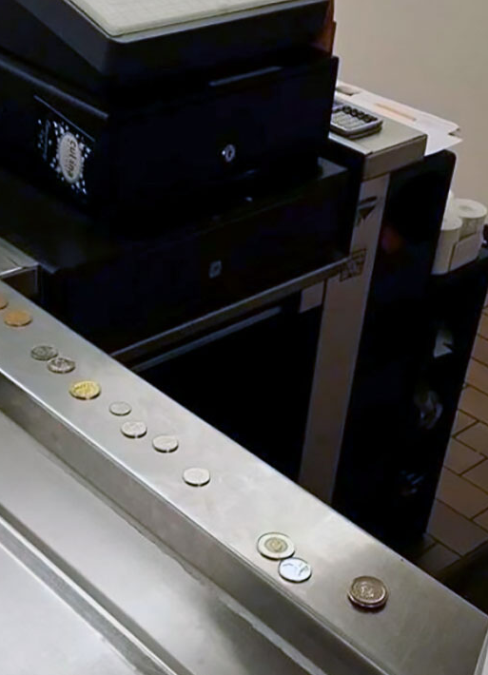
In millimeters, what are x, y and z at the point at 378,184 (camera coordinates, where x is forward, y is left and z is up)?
(1499, -185, 211)

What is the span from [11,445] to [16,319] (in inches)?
5.8

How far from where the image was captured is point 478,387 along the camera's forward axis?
251cm

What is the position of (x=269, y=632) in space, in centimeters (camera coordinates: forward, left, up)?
(78, -2, -21)

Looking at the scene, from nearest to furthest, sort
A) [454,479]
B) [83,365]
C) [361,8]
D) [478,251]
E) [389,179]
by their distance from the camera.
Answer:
[83,365] → [389,179] → [478,251] → [454,479] → [361,8]

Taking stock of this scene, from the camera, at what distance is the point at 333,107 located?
1.55m

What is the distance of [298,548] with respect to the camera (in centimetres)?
79

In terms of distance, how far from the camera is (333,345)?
162 cm

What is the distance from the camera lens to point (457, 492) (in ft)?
7.18

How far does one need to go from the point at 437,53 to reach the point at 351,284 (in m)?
1.55

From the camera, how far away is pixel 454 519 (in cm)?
212

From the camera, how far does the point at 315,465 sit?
1.72 meters

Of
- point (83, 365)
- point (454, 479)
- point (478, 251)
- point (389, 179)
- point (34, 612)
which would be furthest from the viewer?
point (454, 479)

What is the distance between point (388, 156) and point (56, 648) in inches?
36.1

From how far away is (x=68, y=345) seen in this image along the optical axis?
1.00 m

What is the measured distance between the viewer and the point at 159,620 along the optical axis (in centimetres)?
79

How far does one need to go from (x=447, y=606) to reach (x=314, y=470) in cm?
97

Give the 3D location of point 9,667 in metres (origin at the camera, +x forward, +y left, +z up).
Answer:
(0.75, 0.17, -0.23)

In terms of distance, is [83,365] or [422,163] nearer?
[83,365]

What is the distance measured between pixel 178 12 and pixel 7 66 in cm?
22

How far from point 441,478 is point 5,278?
4.39 feet

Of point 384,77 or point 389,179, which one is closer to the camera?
point 389,179
